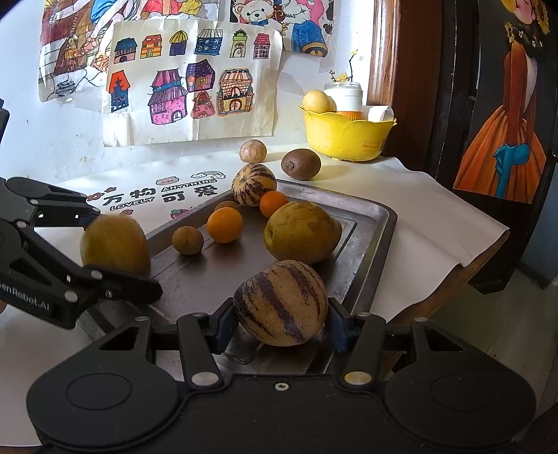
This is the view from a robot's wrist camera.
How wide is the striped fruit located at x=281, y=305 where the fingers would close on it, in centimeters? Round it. Somewhere near 4 centimeters.
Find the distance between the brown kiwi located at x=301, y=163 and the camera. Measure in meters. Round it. Somewhere near 0.37 meters.
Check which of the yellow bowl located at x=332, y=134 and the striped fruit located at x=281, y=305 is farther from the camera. The yellow bowl is further.
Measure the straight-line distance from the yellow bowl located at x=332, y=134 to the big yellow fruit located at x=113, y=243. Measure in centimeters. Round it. Roughly 43 centimeters in a straight line.
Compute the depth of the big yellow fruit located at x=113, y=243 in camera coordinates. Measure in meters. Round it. Estimated at 0.14 meters.
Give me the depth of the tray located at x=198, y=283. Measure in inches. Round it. About 8 inches.
